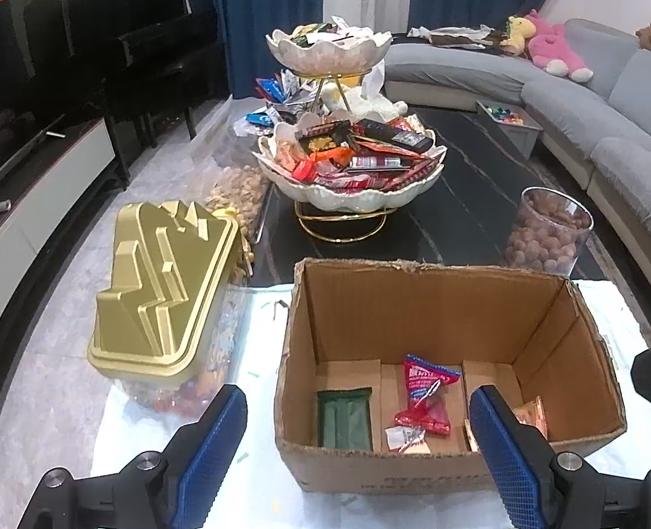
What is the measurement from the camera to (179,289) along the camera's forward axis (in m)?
0.30

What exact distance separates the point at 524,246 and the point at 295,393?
1.024ft

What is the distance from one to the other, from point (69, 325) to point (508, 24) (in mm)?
2936

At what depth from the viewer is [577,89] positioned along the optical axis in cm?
143.0

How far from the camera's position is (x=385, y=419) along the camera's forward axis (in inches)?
12.64

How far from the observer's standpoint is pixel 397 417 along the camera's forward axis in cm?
30.9

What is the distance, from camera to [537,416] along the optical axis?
273 mm

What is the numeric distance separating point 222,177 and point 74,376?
0.82m

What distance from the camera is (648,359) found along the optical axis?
86 millimetres

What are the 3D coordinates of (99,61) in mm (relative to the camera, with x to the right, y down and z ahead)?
(-1003, -903, 1141)

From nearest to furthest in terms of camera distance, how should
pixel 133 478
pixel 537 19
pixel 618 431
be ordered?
pixel 133 478
pixel 618 431
pixel 537 19

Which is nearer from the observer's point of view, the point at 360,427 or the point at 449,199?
the point at 360,427

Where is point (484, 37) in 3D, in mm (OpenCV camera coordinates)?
(910, -1405, 1688)

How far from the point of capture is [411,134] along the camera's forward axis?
0.52 meters

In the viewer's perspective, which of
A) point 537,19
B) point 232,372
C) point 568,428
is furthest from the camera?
point 537,19

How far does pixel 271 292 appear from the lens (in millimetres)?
459

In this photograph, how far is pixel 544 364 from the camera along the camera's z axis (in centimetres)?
28.8

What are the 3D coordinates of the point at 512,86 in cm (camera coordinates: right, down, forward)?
(95.2, -97.0, 152.4)

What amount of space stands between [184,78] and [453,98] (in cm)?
142.2

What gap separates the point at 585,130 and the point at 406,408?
135.1cm

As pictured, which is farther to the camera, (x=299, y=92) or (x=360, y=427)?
(x=299, y=92)

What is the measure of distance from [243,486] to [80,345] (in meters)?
0.94

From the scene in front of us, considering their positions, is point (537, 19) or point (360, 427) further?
point (537, 19)
